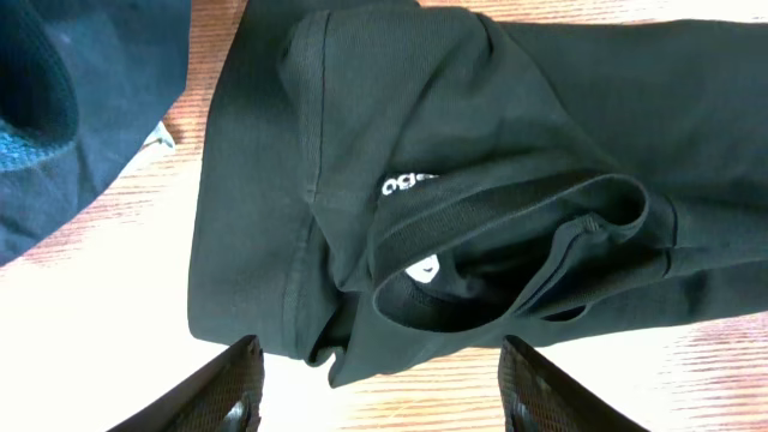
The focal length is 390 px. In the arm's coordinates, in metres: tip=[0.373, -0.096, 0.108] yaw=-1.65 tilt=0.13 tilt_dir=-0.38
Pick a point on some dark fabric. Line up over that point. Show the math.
Dark fabric: at (94, 53)
Where the gripper would land: (376, 239)
Error right in the image ≈ -0.089 m
Error up in the image ≈ 0.072 m
Image right, in the arm's axes = (cos(yaw), sin(yaw)) = (cos(-1.65), sin(-1.65)) = (-0.079, -0.997)
Image up, in the arm's axes = (-sin(yaw), cos(yaw)) = (0.997, -0.079)
Move = error right * image right + error up * image up = -0.089 * (-0.079, -0.997) + 0.072 * (0.997, -0.079) = (0.079, 0.083) m
Target = tip + move = (0.373, -0.096) + (0.079, 0.083) = (0.452, -0.013) m
Distance to move = sqrt(0.079^2 + 0.083^2) = 0.115 m
Lined up before moving (within 0.02 m)? 0.115 >= 0.02, so no
